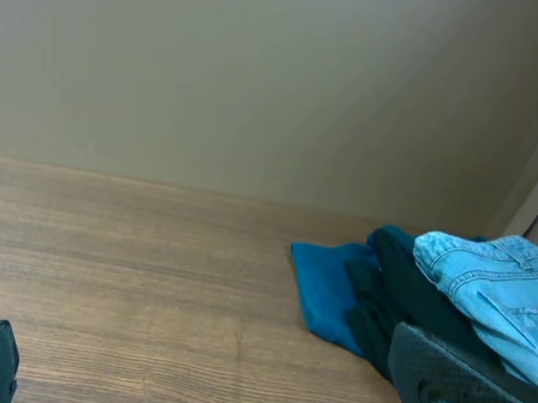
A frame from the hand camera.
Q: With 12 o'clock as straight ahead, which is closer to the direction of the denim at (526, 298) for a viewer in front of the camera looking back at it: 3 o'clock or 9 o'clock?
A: 9 o'clock
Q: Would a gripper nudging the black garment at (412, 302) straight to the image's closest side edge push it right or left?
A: right
